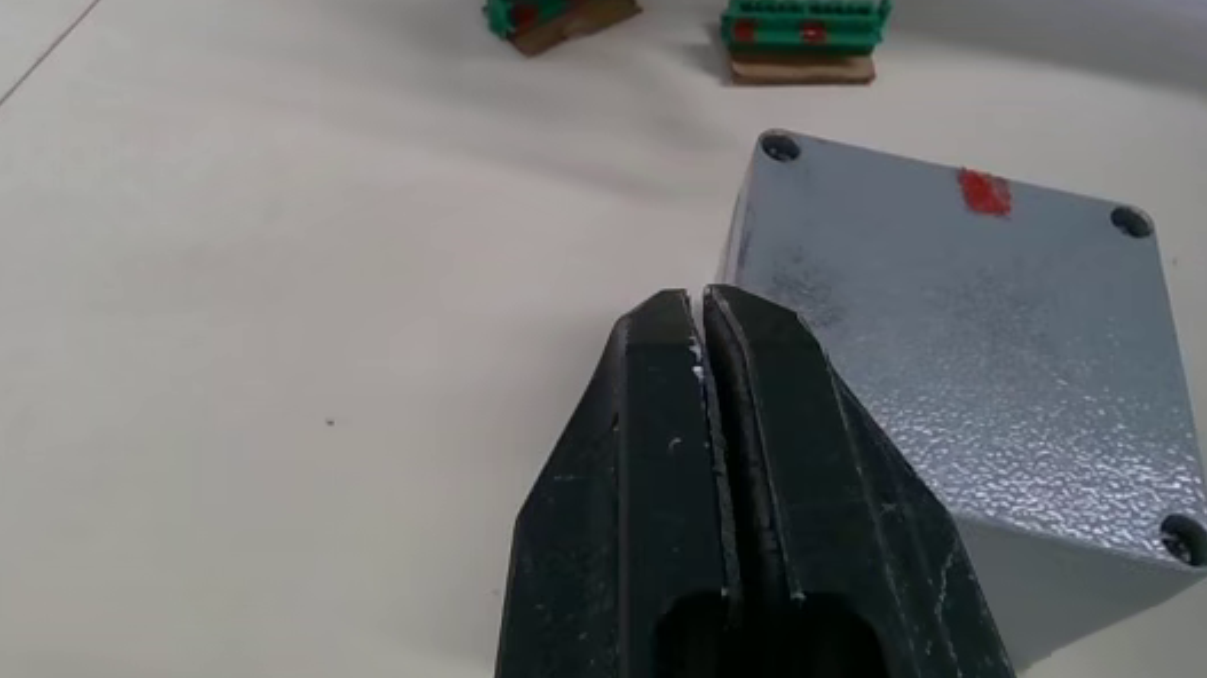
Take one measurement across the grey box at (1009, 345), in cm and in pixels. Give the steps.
True size ~ 8.3 cm
Opposite edges: (860, 149), (1190, 583)
Size in pixels = sqrt((1190 - 860)**2 + (583 - 149)**2) = 545 px
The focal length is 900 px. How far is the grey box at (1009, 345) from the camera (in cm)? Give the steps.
Depth = focal length * true size / size in pixels = 900 * 8.3 / 545 = 13.7 cm
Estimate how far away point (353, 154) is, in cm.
22.5
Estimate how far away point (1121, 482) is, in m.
0.128
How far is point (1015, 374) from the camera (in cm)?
13.8
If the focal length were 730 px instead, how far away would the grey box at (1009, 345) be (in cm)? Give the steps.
Depth = focal length * true size / size in pixels = 730 * 8.3 / 545 = 11.1 cm
